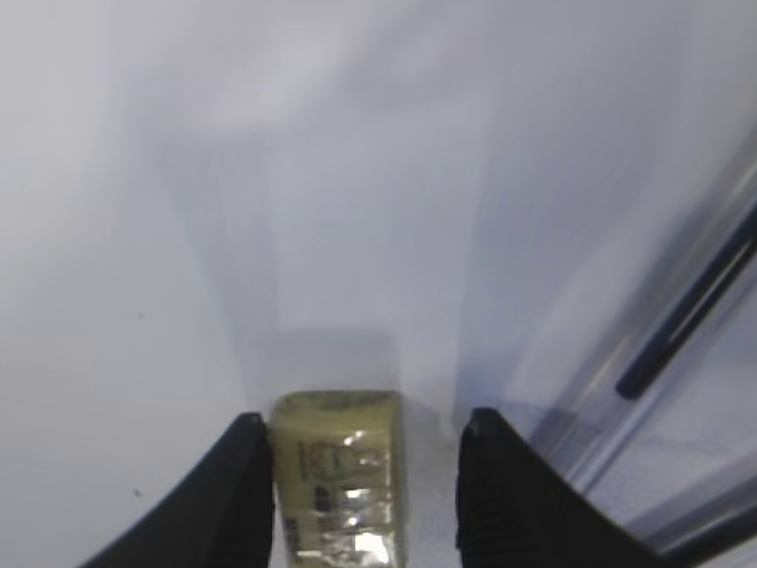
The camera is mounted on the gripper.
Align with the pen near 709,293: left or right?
right
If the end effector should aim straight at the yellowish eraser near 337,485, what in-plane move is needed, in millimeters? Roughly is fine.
left: 4, down: 8
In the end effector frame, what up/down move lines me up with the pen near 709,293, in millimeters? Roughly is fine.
up: 26
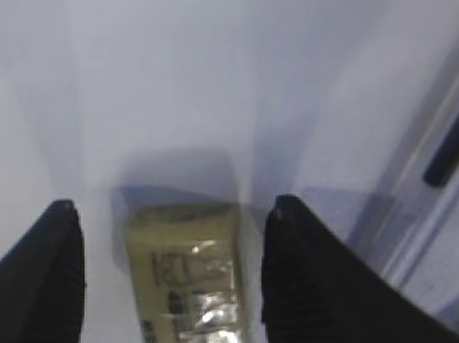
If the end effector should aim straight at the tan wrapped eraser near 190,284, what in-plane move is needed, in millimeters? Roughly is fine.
right: 4, down: 13
